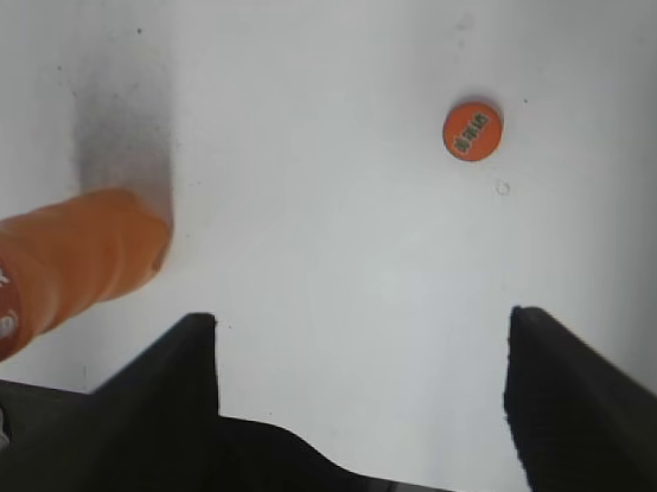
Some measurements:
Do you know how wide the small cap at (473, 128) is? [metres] 0.027 m
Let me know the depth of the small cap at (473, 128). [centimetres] 27.0 cm
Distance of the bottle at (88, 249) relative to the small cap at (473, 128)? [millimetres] 188 mm
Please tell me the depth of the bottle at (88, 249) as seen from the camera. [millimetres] 273 mm
